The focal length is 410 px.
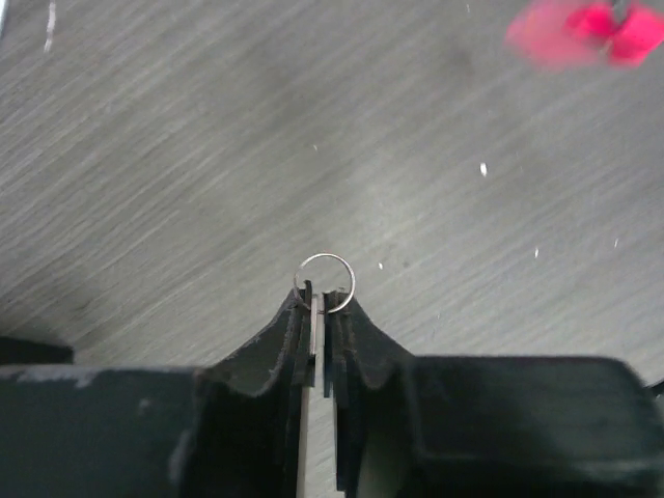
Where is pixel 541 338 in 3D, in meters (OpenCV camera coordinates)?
(0.132, 0.056, 0.257)

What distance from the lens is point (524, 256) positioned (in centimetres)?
24.3

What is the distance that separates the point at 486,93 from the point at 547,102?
0.035 m

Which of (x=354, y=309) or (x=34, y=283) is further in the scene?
(x=34, y=283)

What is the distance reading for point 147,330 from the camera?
0.246 metres

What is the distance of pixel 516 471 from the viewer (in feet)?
0.098

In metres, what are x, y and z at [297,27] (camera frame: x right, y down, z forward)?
(-0.018, -0.115, 0.208)

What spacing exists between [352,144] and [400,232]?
57 mm

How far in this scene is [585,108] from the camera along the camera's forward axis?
22.3 cm

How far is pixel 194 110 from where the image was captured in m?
0.216

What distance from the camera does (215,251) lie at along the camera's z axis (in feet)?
0.772

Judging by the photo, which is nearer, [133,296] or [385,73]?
[385,73]

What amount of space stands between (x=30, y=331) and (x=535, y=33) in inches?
13.15

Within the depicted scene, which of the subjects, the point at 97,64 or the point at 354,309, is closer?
the point at 354,309

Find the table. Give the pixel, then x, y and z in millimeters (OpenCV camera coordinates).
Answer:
[209, 156], at (-68, -52, 222)

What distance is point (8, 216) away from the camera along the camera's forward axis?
0.741 feet

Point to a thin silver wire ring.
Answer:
(329, 255)

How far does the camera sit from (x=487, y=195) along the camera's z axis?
0.233 metres

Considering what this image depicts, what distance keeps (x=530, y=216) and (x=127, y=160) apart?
0.231 meters
